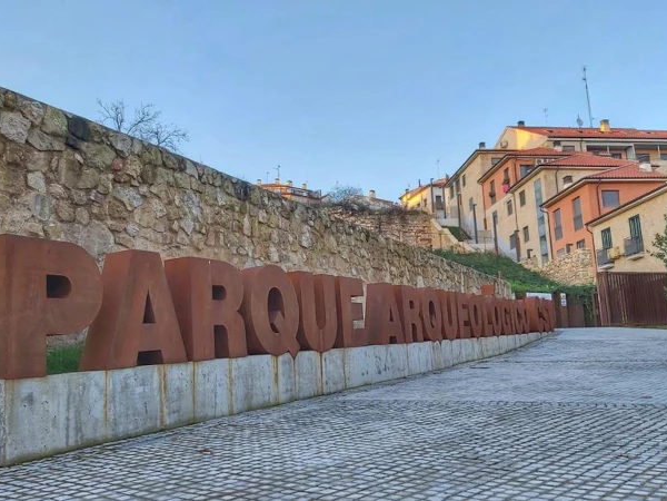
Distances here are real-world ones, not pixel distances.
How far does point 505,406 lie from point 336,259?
14.8ft

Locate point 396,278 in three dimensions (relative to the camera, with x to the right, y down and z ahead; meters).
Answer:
(1.15, 0.52, 11.15)

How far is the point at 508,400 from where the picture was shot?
5.26 meters

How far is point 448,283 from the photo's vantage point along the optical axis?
14141 millimetres

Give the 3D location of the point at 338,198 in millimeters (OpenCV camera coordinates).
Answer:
(329, -3485, 40994)

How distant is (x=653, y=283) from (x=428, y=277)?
15759mm

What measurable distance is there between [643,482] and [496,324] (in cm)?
1000

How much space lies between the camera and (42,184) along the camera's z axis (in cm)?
473

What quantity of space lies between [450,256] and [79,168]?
32358 mm

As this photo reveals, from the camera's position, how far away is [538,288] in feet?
94.2

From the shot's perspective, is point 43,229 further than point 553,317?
No

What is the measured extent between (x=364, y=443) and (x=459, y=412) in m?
1.38

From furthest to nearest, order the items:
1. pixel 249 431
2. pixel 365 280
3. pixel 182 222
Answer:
pixel 365 280
pixel 182 222
pixel 249 431

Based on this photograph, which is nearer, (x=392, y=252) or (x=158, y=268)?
(x=158, y=268)

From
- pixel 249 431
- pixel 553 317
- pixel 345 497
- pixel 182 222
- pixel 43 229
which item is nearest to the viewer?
pixel 345 497

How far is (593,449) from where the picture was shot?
10.6 feet

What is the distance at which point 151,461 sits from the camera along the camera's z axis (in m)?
3.10

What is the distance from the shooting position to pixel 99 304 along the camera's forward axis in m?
3.76

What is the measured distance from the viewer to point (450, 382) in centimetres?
692

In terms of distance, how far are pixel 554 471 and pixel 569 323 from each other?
26.1 meters

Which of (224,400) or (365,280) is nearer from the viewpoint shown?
(224,400)

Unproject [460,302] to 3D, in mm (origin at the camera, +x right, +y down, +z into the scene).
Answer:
(2172, 884, 10439)

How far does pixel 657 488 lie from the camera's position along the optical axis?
96.6 inches
